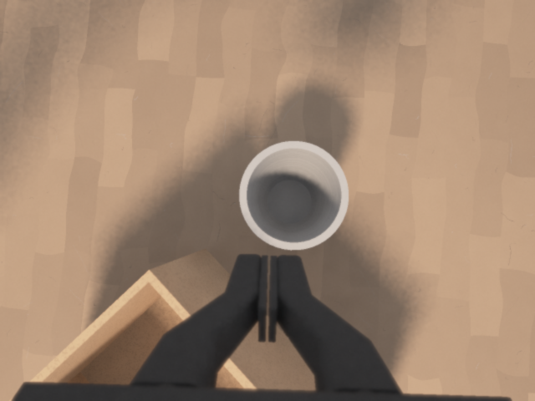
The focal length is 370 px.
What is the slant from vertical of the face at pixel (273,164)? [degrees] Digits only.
8
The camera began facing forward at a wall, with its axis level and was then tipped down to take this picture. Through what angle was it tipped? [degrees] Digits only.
86
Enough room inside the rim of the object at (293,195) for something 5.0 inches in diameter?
No
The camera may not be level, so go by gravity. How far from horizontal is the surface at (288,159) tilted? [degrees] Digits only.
83
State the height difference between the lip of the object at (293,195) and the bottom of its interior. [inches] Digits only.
3.0
